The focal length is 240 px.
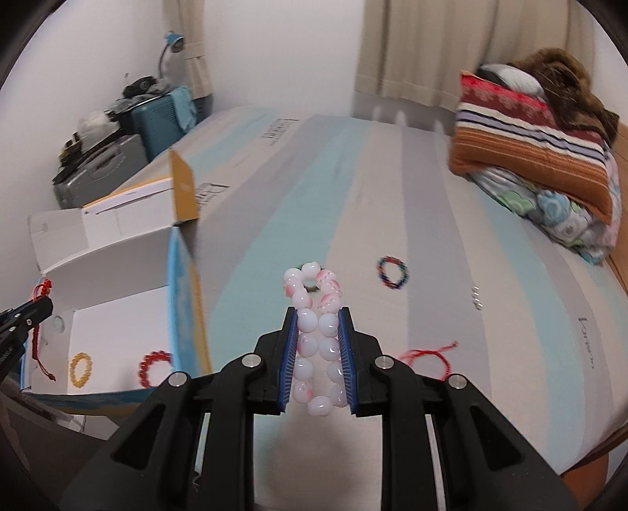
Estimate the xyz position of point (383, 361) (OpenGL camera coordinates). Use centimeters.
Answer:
(2.1, -3.6, -7.5)

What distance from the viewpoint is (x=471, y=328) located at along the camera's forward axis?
0.340 m

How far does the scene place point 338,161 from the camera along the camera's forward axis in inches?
29.64

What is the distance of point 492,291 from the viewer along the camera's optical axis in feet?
1.302

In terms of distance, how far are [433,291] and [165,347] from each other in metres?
0.457

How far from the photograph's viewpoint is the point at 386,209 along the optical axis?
0.576 meters

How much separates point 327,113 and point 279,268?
1012 mm

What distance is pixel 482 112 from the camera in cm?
60.7

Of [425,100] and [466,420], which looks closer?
[466,420]

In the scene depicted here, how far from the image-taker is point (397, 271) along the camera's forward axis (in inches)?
16.85

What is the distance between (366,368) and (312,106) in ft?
4.212

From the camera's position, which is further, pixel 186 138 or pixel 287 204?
pixel 186 138

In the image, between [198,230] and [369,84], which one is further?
[369,84]

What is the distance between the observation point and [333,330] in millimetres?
112

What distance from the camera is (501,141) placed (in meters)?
0.564

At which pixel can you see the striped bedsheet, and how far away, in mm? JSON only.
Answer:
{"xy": [451, 243], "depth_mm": 496}

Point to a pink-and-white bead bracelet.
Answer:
(318, 334)

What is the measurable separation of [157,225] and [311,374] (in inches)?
22.41

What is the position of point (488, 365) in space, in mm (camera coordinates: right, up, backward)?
(267, -174, -289)
